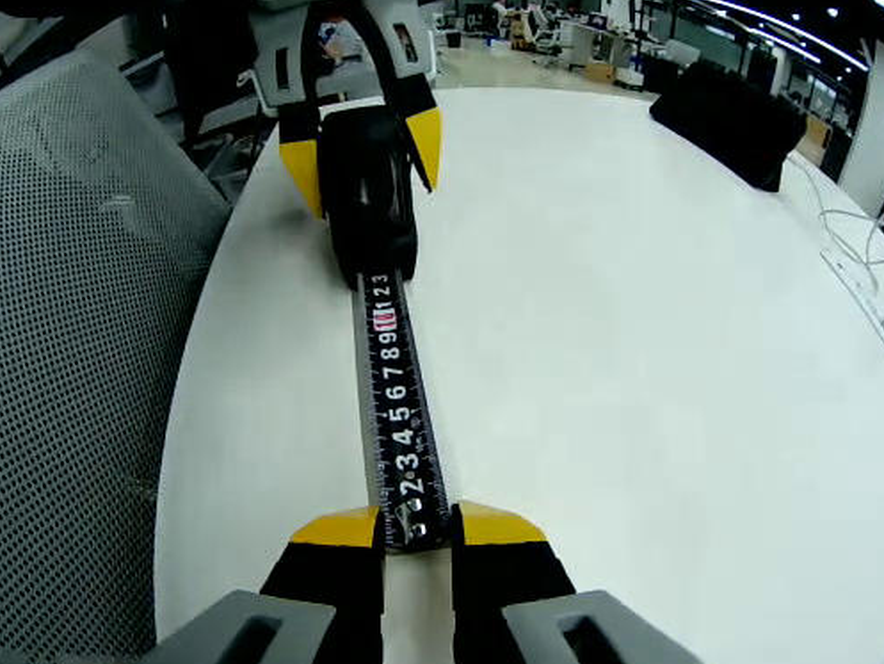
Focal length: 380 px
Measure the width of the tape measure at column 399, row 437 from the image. 0.025 meters wide.
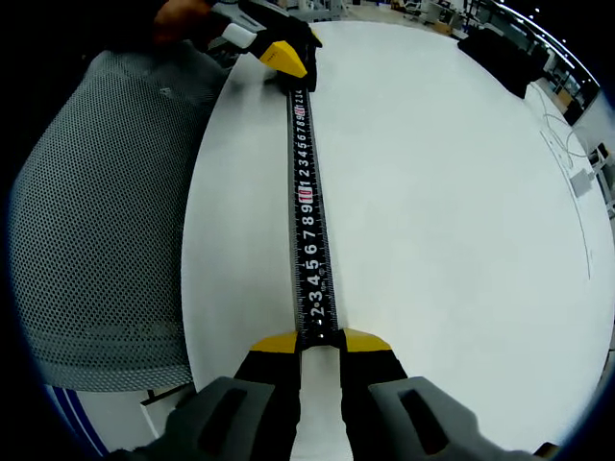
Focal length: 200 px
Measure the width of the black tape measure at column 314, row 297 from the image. 0.022 meters wide.
